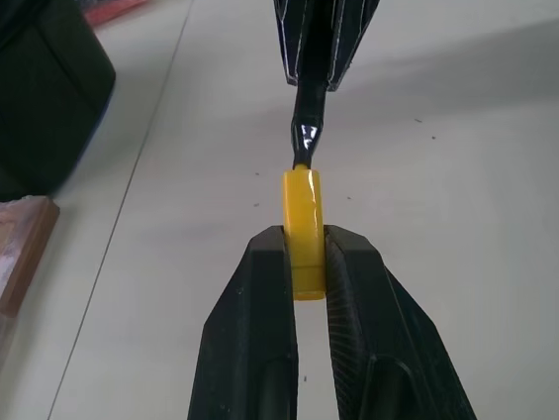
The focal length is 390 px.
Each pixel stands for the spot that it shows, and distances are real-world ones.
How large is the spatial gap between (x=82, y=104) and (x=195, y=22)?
168 millimetres

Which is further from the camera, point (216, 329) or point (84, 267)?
point (84, 267)

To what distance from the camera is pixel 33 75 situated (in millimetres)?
273

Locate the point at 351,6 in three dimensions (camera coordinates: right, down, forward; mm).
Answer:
(20, -57, 109)

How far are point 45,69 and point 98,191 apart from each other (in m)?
0.099

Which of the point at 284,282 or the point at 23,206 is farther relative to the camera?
the point at 23,206

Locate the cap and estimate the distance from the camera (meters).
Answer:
(304,229), 0.097 meters

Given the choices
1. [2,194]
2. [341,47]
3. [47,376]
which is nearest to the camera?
[341,47]

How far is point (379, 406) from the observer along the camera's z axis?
0.203 ft

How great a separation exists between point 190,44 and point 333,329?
0.384m

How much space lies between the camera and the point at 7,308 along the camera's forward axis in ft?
0.782

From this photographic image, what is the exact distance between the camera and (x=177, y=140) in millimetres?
311

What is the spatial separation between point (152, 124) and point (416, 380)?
0.318m

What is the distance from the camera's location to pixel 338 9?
110 millimetres

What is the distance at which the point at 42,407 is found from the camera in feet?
0.680

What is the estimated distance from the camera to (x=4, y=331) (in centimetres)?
23.1

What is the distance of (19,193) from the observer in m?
0.282

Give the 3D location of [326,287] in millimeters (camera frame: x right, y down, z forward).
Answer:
(11, 18, 93)
